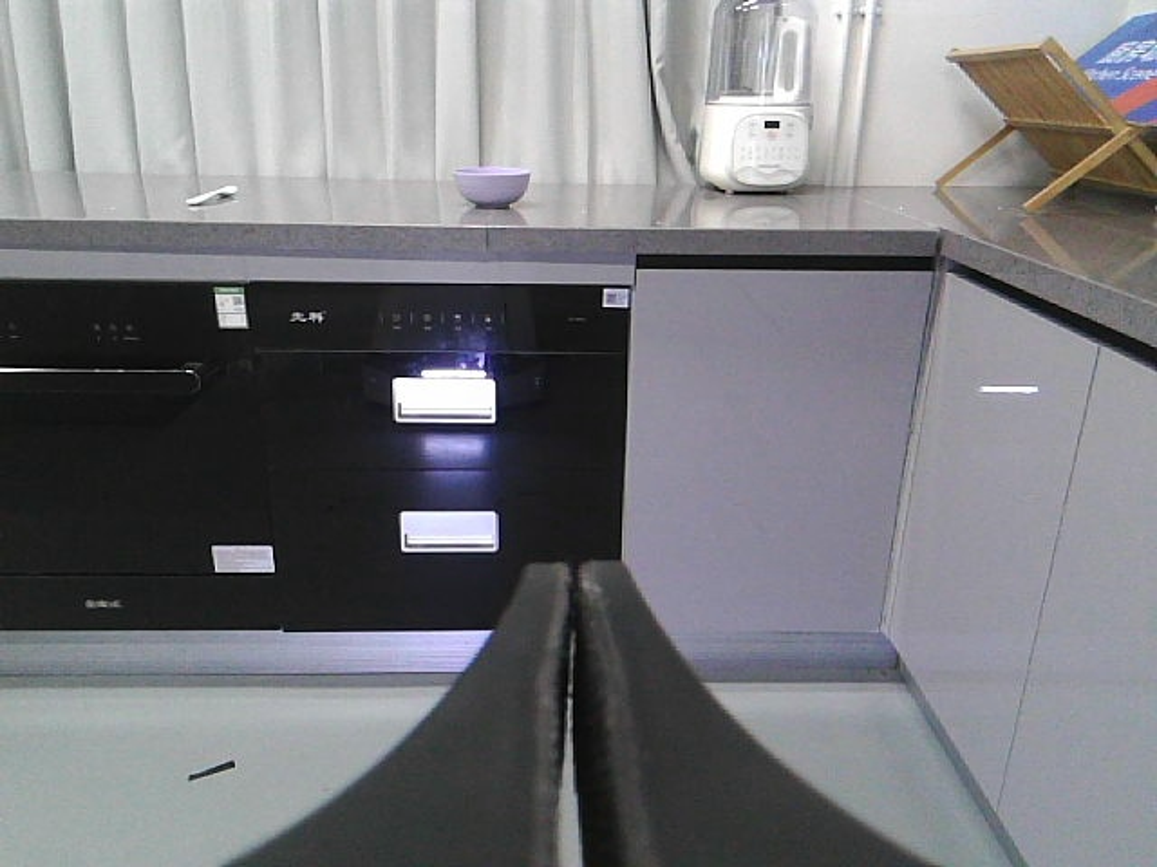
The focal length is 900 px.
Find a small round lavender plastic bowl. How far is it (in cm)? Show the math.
Position in the image: (489, 185)
Edge pixels: (458, 186), (526, 186)
Span in the image = 526 - 458 = 68 px
Physical span: about 11.3 cm
Depth = focal length * physical span / span in the image = 900 * 11.3 / 68 = 149.6 cm
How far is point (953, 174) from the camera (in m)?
1.896
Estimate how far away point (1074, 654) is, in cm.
100.3
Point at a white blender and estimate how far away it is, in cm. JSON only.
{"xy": [756, 112], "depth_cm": 169.4}
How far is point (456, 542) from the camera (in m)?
1.477
